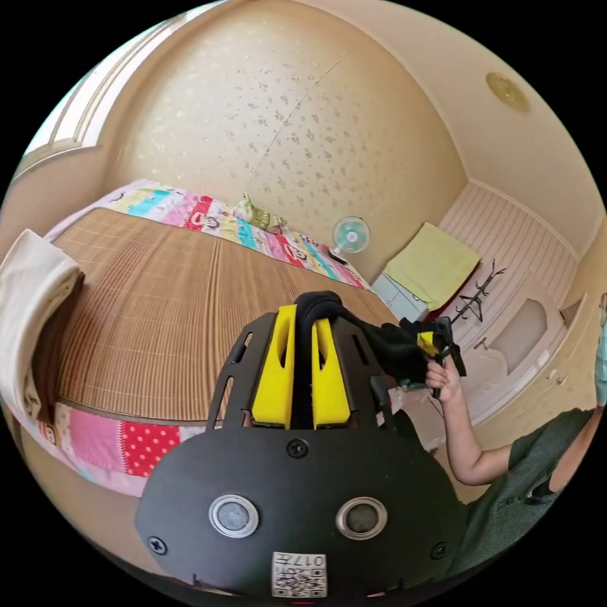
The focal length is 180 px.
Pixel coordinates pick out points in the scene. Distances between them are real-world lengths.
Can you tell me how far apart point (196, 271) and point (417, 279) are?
2.755 metres

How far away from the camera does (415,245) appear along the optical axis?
248.6cm

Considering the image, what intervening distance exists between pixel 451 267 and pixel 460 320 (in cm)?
78.5

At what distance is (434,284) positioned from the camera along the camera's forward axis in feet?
7.130

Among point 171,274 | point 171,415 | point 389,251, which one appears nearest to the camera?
point 171,415

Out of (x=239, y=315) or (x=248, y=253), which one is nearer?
(x=239, y=315)

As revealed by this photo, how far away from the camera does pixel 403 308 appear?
7.875 ft

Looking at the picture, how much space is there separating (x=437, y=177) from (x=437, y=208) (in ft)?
1.885

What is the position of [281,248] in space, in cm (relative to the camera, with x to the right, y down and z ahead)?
(-20.5, -47.9, 137.2)

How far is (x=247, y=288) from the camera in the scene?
72.1 cm

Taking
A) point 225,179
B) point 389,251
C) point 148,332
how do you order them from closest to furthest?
point 148,332, point 225,179, point 389,251

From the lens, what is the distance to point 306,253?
1.572m

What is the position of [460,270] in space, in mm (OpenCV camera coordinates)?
(2193, -536, 1937)

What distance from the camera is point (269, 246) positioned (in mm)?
1285

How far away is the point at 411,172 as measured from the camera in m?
1.778

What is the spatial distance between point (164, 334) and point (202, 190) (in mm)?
1636

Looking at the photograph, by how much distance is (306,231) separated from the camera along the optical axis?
2004 mm

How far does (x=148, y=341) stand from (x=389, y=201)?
9.023 ft

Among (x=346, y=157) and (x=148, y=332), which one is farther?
(x=346, y=157)

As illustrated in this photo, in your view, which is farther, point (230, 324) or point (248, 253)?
point (248, 253)

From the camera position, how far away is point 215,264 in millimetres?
710

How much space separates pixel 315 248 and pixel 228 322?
62.01 inches

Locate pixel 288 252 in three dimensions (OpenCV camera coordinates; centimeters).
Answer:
(-15.3, -43.9, 136.9)
